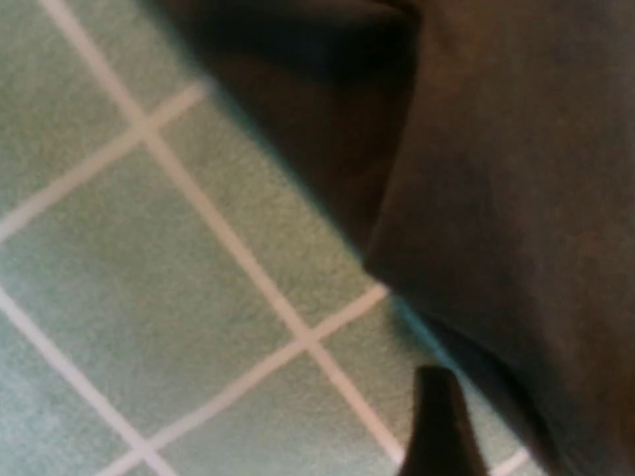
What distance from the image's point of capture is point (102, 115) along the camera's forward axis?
110 millimetres

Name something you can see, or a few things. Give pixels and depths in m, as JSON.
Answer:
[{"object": "shirt", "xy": [570, 164], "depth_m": 0.118}]

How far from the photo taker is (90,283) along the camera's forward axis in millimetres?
115

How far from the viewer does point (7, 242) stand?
0.370 feet

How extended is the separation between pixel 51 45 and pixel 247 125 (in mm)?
36

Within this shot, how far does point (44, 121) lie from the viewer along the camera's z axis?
0.361ft

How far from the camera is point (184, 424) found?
0.124 metres

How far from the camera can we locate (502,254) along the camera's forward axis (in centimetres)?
11.8

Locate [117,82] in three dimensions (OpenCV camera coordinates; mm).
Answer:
(-36, -28, 110)

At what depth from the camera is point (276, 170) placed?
0.381 feet

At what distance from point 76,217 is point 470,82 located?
7.7 cm

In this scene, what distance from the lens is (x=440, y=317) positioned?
0.120 m

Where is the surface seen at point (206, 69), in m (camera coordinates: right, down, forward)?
(-0.020, -0.031, 0.111)

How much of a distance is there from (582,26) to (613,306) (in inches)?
2.20

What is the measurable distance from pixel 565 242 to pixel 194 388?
81 mm
